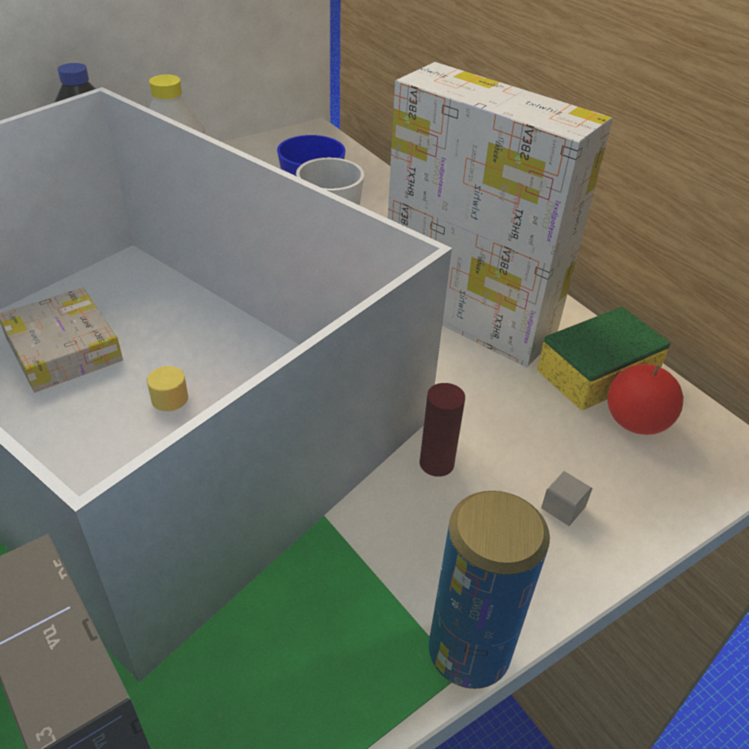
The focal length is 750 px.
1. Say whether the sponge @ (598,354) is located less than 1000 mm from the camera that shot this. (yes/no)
yes
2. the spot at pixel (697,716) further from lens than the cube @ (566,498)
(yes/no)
yes
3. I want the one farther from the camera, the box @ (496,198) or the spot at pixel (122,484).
box @ (496,198)
